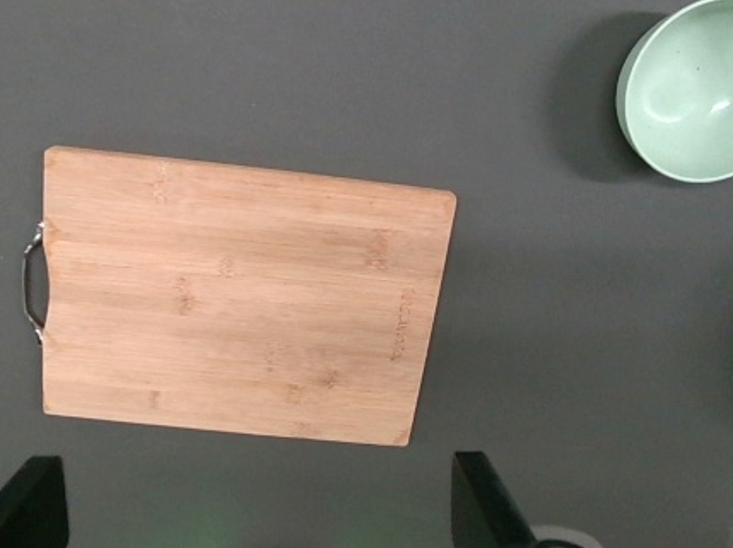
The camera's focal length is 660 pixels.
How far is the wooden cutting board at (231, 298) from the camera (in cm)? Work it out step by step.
True size ~ 32.6 cm
Opposite edges: (50, 280), (433, 320)
Apparent size = sqrt((433 - 50)**2 + (320 - 280)**2) = 385 px
Distance from the camera = focal length * true size / apparent size = 660 * 32.6 / 385 = 55.9 cm
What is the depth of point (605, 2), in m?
0.511
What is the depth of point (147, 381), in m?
0.582
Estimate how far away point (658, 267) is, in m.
0.574
